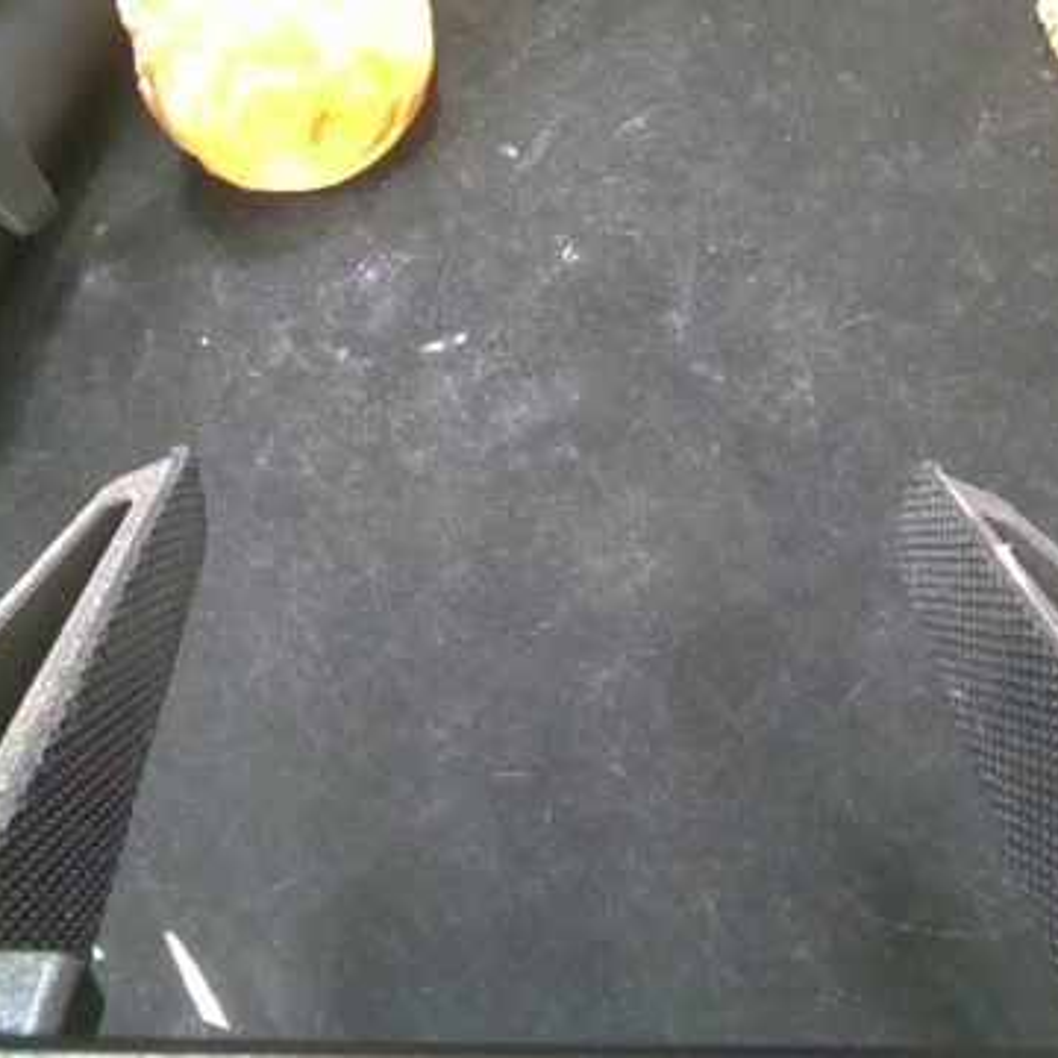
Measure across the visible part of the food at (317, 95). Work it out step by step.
True size ≈ 6.8 cm
Edges: (145, 95), (424, 95)
Apparent size = 424 - 145 = 279 px
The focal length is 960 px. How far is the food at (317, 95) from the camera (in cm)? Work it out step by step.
Distance = focal length * true size / apparent size = 960 * 6.8 / 279 = 23.4 cm
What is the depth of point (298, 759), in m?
0.202
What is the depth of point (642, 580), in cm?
19.7
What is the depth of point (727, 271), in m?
0.214
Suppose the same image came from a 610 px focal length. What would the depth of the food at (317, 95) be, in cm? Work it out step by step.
Distance = focal length * true size / apparent size = 610 * 6.8 / 279 = 14.9 cm
